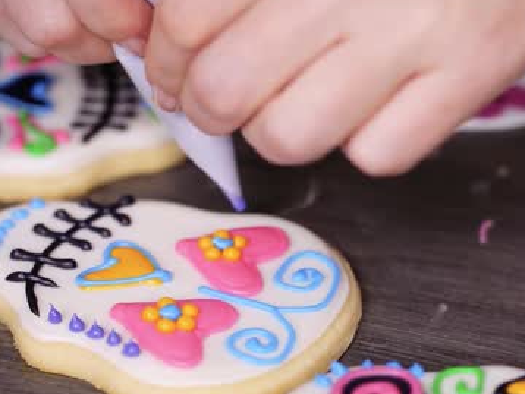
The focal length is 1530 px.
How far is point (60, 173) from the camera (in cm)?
39.8
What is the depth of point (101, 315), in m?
0.34
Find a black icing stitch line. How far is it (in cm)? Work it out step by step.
Location: (59, 242)
Edges: (12, 281), (132, 197)
Span in pixels = √((132 − 12)² + (281 − 197)²) = 146 px
Physical span ≈ 3.5 cm
Distance from the camera = focal length × physical span ÷ span in pixels = 1530 × 3.5 ÷ 146 = 36.7 cm
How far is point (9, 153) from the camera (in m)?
0.40
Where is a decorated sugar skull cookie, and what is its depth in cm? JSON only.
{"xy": [163, 299], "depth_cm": 34.6}
